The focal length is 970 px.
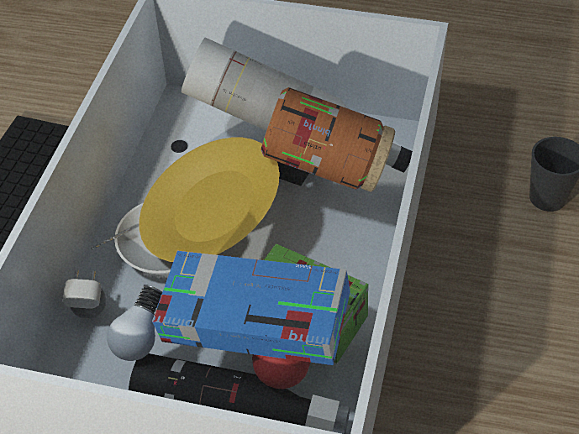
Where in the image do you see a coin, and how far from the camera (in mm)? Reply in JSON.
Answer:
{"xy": [179, 146], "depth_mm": 1321}

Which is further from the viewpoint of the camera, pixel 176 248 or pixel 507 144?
pixel 507 144

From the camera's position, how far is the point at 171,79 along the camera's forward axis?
1397mm

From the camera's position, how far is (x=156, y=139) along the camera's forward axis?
1333 mm

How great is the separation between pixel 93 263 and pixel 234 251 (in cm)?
17.4

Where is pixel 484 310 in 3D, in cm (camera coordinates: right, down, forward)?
(23.0, 11.0, 114.0)

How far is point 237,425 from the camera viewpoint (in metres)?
0.866

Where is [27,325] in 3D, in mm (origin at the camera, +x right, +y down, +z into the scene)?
(-289, 120, 1067)

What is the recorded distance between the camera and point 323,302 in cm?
95.7

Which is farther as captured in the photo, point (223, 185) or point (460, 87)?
point (460, 87)

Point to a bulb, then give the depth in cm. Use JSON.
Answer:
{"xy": [135, 327], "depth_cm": 100.7}

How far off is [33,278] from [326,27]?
1.627 feet

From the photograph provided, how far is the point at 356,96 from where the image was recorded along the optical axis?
52.64 inches

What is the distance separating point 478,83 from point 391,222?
300 millimetres

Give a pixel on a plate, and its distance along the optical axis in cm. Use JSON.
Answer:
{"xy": [208, 199], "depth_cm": 119.7}

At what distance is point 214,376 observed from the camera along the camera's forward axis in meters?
1.017

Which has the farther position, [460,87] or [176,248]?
[460,87]

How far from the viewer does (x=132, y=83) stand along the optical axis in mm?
1267

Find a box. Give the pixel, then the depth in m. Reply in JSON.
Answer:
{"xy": [254, 306], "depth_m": 0.965}

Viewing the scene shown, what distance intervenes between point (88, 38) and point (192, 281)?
0.631m

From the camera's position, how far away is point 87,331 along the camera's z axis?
3.706ft
